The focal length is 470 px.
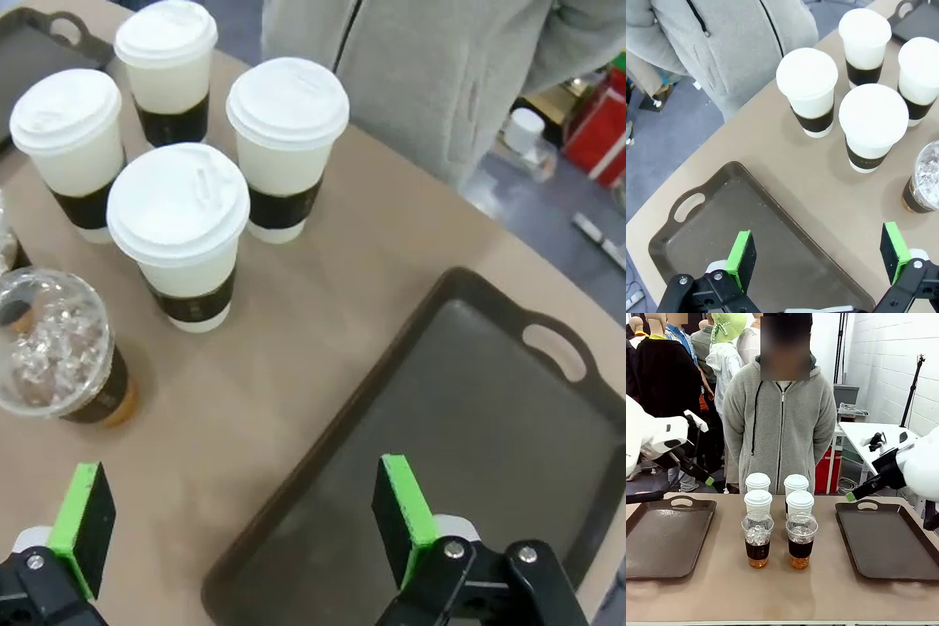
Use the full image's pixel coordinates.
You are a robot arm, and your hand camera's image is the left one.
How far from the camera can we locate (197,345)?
1.337 feet

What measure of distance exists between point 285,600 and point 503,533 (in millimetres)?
202

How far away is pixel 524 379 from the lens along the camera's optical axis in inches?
17.13

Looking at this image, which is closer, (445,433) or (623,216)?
(445,433)

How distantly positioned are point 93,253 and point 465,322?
372 millimetres

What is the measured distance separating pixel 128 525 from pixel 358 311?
28.0cm

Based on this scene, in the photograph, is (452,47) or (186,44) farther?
(452,47)

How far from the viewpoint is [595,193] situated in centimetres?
185.3

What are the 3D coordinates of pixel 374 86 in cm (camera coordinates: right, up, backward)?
(7.4, 26.3, -50.6)

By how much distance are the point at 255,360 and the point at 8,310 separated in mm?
224

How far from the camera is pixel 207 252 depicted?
268 mm

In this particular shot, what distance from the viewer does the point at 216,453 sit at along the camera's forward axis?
1.229 feet

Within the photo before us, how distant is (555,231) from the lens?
170.9 centimetres

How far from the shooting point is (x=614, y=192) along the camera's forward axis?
74.29 inches

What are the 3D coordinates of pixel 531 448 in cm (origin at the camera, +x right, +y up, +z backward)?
(21.1, -12.8, -40.9)

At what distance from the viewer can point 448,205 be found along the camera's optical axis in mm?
507

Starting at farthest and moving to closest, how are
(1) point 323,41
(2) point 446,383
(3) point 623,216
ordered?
(3) point 623,216 > (1) point 323,41 > (2) point 446,383
